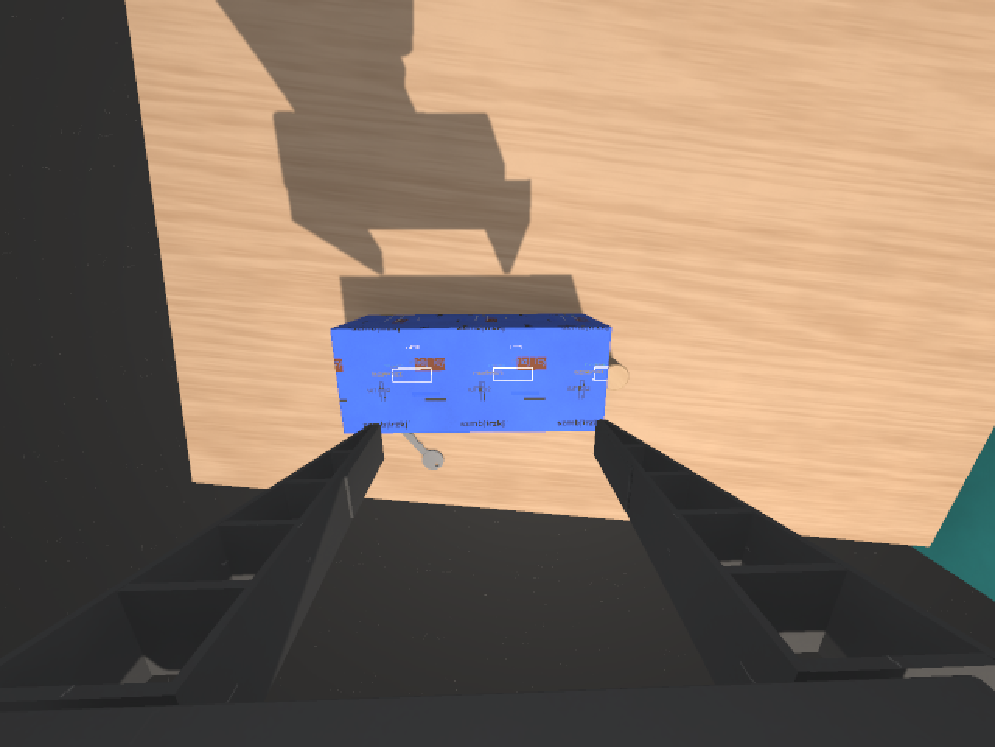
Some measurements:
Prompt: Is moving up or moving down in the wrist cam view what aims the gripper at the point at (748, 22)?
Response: up

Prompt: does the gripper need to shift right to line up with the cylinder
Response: yes

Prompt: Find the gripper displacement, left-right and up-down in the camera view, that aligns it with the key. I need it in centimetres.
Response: left: 6.1; down: 10.7

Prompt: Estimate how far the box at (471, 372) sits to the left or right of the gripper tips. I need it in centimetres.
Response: left: 1.2

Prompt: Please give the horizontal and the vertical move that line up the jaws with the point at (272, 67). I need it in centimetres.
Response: left: 15.8; up: 21.0

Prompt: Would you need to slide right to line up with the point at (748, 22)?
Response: yes

